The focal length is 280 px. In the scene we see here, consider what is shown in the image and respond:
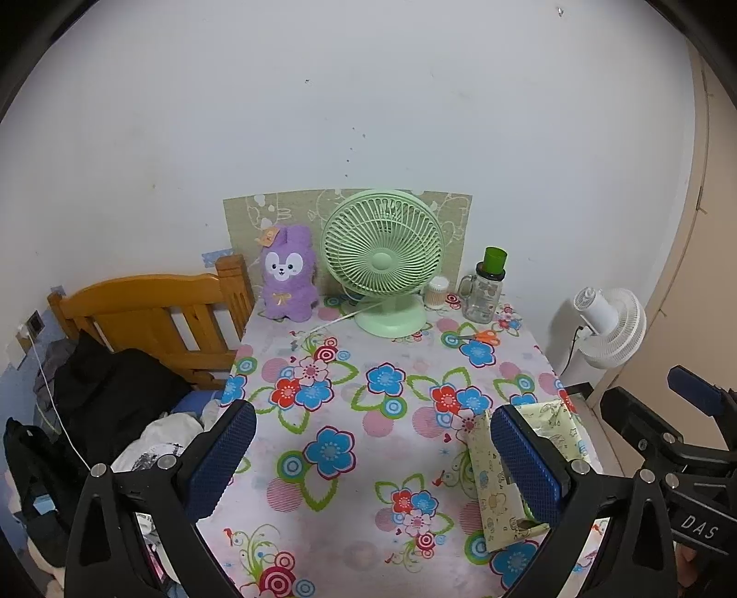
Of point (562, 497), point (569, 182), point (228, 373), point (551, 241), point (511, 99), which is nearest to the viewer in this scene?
point (562, 497)

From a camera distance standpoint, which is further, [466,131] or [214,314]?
[214,314]

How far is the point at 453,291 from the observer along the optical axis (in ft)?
2.591

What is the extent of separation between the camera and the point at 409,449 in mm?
427

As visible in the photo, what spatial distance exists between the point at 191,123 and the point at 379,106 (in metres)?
0.428

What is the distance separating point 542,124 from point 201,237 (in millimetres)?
924

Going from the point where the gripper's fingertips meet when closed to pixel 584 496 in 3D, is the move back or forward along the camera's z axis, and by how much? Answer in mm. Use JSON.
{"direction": "back", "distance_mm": 80}

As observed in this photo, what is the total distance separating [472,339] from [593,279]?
647 mm

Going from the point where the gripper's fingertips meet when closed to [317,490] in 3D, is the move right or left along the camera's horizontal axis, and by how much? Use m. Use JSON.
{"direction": "left", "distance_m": 0.082}

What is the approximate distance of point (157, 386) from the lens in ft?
2.350

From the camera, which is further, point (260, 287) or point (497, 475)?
point (260, 287)

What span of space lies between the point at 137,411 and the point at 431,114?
109.6cm

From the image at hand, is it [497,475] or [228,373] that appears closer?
[497,475]

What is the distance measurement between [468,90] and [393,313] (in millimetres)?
570

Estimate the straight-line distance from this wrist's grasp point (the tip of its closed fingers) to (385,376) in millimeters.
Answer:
427

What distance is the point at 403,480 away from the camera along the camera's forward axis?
1.262 feet

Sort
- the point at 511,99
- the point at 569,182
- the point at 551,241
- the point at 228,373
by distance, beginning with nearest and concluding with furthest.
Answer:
the point at 511,99 < the point at 569,182 < the point at 551,241 < the point at 228,373

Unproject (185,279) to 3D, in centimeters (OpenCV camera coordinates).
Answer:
(-49.4, -11.2, 63.1)

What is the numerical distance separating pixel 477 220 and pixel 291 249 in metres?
0.468

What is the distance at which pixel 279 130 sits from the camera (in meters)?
0.484

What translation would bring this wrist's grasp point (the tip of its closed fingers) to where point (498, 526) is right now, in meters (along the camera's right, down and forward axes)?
(0.160, 0.223, 0.130)

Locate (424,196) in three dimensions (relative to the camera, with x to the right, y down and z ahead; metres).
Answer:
(0.127, -0.296, 0.616)

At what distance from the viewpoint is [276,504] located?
13.48 inches

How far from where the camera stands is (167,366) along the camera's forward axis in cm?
82.3

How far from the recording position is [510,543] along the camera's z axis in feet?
0.767

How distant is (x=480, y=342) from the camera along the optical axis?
0.628 m

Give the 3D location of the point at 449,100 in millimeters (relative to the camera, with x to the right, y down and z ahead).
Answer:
(172, -486, 464)
